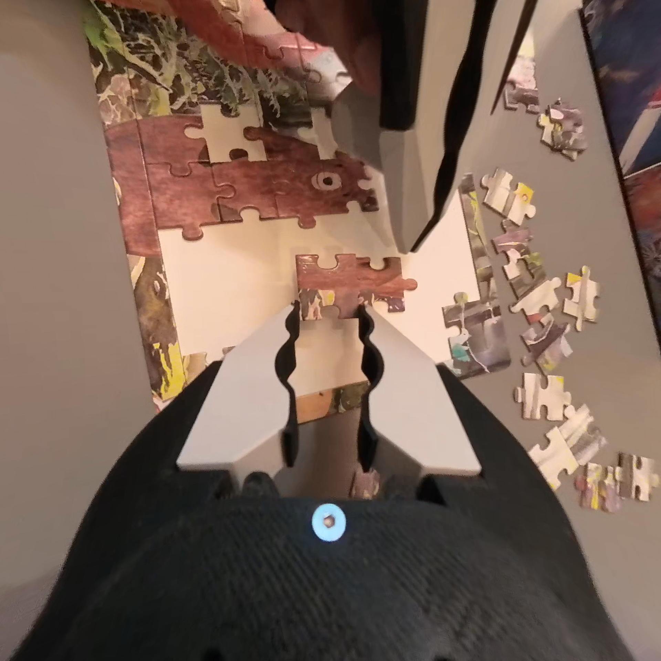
<question>Please tell me the depth of the spot at pixel (532, 176) as seen from the camera. Round it.</question>
<answer>8 inches.</answer>
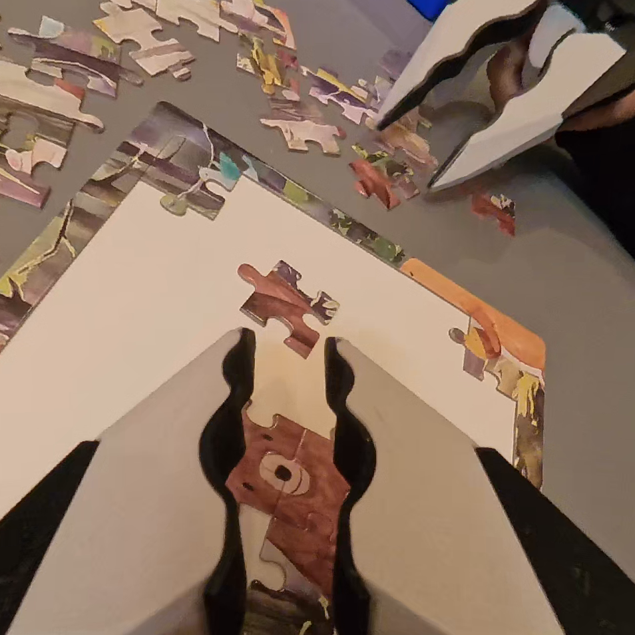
<question>Please tell me the depth of the spot at pixel (366, 179) as seen from the camera. Round it.</question>
<answer>11 inches.</answer>
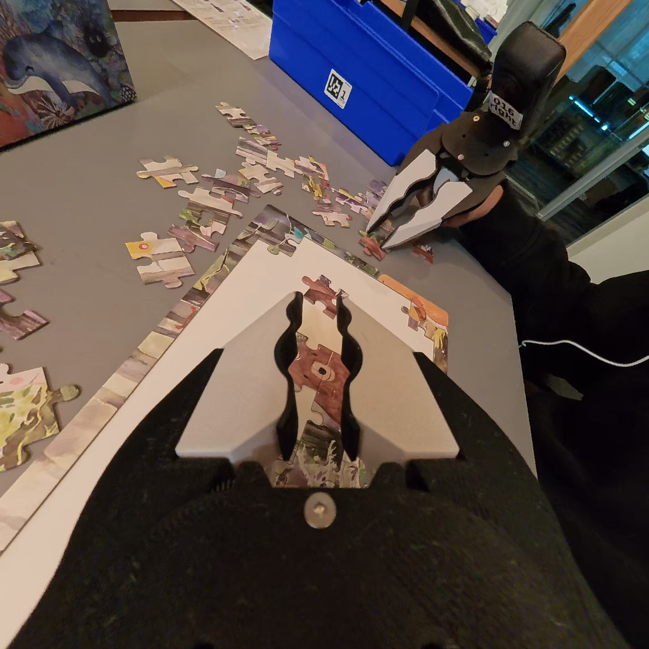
<question>Please tell me the depth of the spot at pixel (160, 340) as seen from the camera. Round it.</question>
<answer>6 inches.</answer>
